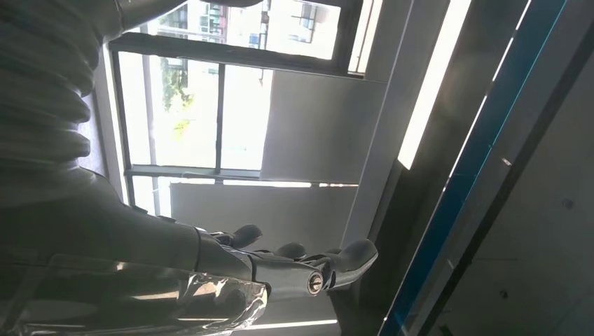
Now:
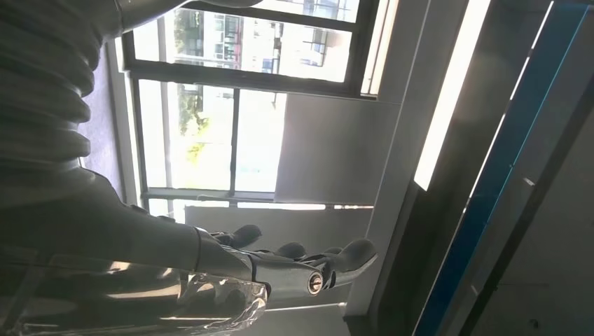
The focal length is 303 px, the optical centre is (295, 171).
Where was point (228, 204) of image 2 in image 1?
[213, 182]
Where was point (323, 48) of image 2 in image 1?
[312, 24]
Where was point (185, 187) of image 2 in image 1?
[170, 165]
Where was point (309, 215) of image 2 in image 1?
[295, 193]
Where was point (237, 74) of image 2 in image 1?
[222, 49]
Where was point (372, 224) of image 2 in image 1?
[356, 202]
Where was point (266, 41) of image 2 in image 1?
[253, 15]
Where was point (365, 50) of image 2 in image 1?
[353, 28]
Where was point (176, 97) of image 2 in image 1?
[159, 72]
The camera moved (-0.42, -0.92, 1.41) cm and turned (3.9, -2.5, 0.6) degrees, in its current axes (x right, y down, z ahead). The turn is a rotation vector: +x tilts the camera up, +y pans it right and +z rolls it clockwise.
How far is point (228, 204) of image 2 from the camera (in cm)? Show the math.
Match in image 1: (213, 182)
Lens distortion: small
Without the rotation = (213, 182) rotated by (-3.9, 2.5, -0.6) degrees = (227, 203)
Shift in x = 227 - 228 = -1 px, too small to triangulate
Estimated depth ≈ 310.5 cm
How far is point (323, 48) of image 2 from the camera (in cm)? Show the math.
Match in image 1: (312, 24)
Lens distortion: small
Without the rotation = (312, 24) rotated by (-3.9, 2.5, -0.6) degrees = (323, 48)
Shift in x = 323 - 323 = 0 px, too small to triangulate
Estimated depth ≈ 271.5 cm
